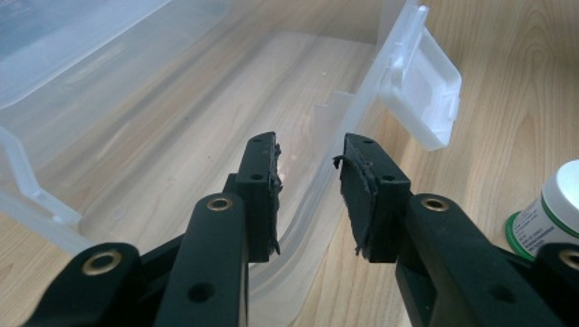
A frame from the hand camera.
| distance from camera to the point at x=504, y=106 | 25cm |
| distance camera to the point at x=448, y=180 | 21cm |
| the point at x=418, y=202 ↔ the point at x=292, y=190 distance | 14cm |
